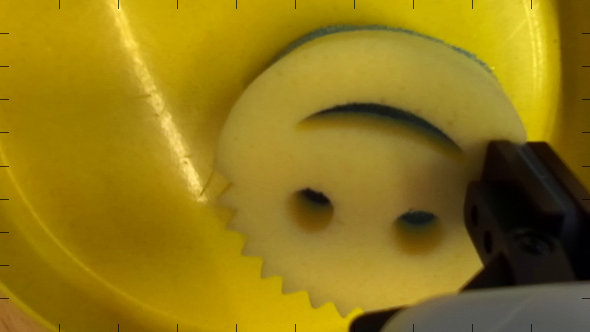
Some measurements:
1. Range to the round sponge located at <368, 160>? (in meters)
0.157 meters
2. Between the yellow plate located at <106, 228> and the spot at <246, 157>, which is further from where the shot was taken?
The yellow plate located at <106, 228>
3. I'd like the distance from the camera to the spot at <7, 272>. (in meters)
0.208 meters
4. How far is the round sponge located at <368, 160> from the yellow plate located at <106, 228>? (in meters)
0.124 meters
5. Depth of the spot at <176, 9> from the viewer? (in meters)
0.185 meters
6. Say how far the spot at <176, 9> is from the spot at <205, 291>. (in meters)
0.125 meters
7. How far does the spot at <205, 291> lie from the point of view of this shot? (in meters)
0.239 meters
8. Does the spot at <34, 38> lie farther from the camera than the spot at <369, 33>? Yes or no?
Yes
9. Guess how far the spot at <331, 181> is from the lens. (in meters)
0.163 meters
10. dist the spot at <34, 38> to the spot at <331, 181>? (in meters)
0.117 meters
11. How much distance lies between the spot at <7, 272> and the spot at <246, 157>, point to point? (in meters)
0.118 meters
